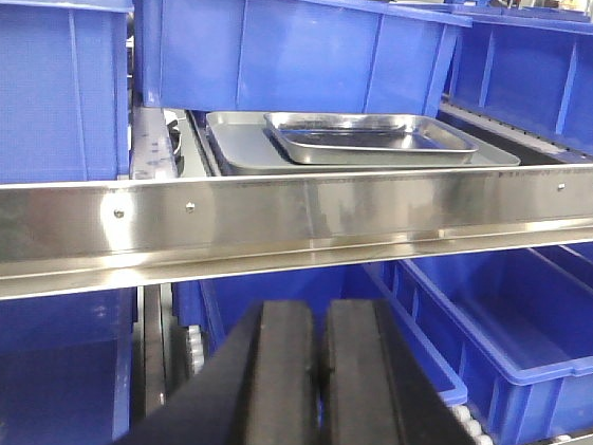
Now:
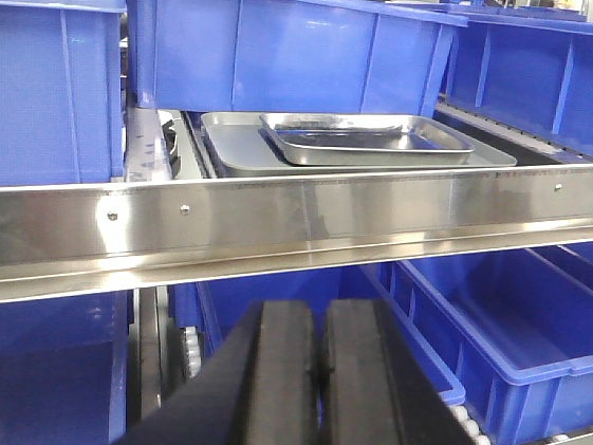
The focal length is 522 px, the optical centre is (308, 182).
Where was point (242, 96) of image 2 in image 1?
[247, 96]
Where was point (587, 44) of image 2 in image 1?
[591, 45]
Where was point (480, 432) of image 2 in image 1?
[482, 432]
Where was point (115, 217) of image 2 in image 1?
[121, 214]
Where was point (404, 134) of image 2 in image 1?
[407, 134]
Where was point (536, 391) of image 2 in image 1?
[538, 391]
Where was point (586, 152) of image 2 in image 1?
[589, 152]
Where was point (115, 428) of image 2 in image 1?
[119, 426]
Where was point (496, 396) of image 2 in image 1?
[498, 396]
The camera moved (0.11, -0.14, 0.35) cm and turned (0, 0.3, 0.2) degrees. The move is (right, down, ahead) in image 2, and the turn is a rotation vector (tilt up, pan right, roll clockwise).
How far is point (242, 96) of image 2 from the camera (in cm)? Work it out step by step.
Same point in image 1: (247, 96)
Lens distortion: small
Corrected for the turn = (247, 96) rotated by (0, -0.3, -0.2) degrees = (244, 96)
Disparity in x = 244 − 242 = 2 px, too small to triangulate
Depth ≈ 72.5 cm
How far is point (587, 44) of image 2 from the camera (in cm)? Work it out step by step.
Same point in image 1: (591, 45)
Lens distortion: small
Corrected for the turn = (591, 45) rotated by (0, -0.3, -0.2) degrees = (587, 44)
Disparity in x = 587 − 587 = 0 px, too small to triangulate
Depth ≈ 72.5 cm
